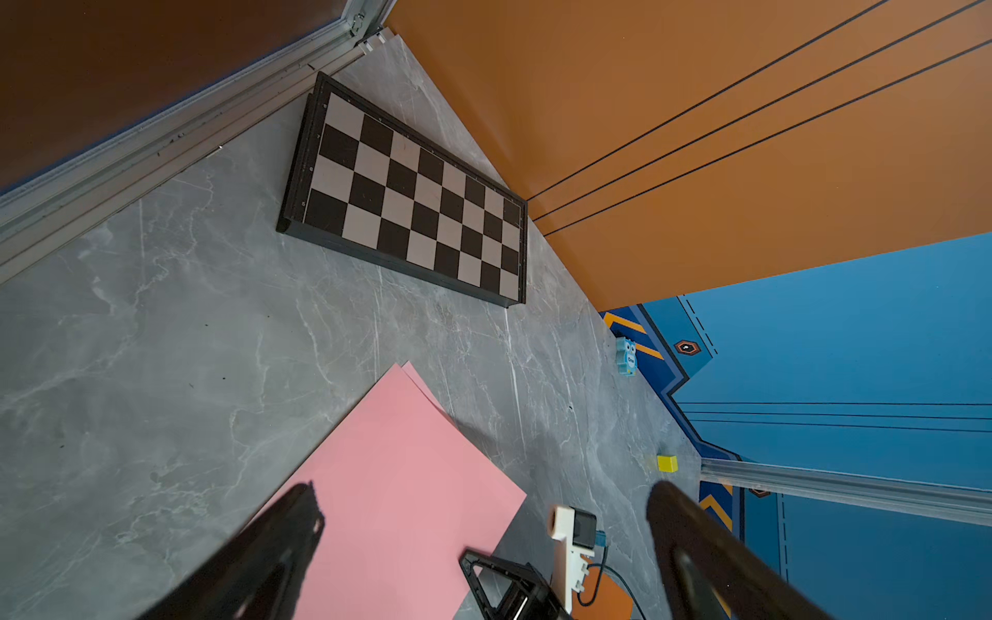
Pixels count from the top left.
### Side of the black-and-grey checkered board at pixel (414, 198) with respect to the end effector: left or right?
left

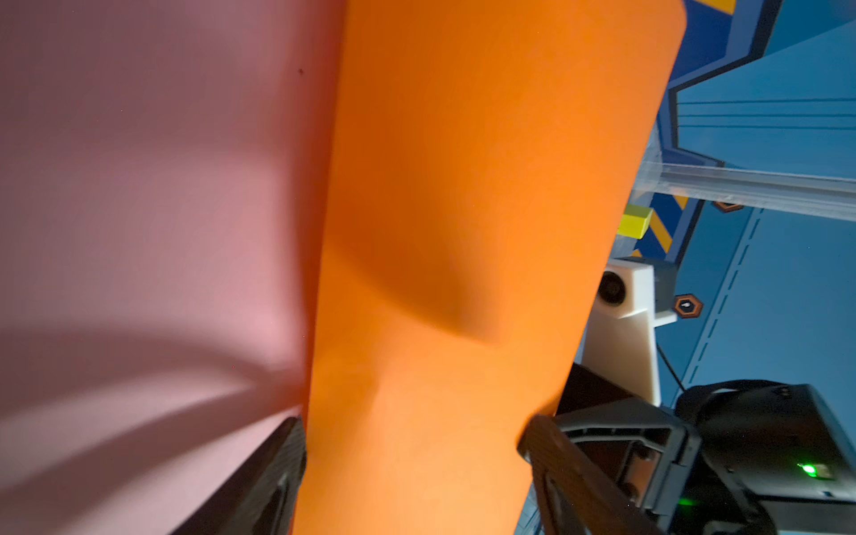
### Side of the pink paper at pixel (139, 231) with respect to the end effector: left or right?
left

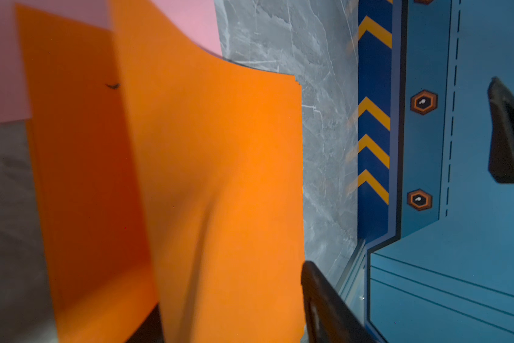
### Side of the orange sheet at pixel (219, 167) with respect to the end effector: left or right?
left

